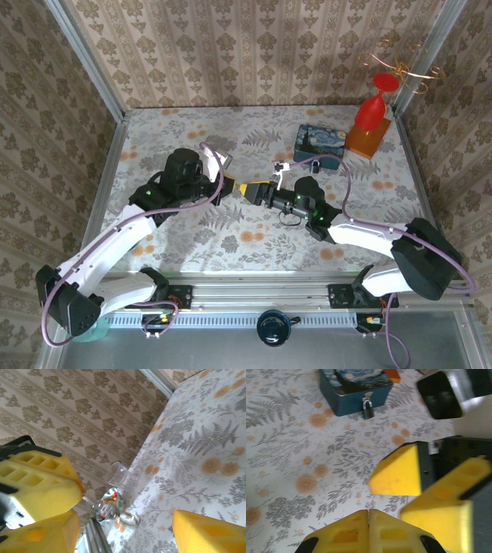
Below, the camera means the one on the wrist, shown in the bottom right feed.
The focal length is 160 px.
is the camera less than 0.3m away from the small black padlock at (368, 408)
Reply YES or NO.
NO

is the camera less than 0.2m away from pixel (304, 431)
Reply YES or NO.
NO

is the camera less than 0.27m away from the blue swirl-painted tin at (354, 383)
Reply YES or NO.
NO

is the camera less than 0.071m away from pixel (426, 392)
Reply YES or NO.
NO

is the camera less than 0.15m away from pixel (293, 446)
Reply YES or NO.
NO

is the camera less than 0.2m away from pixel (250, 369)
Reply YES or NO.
NO

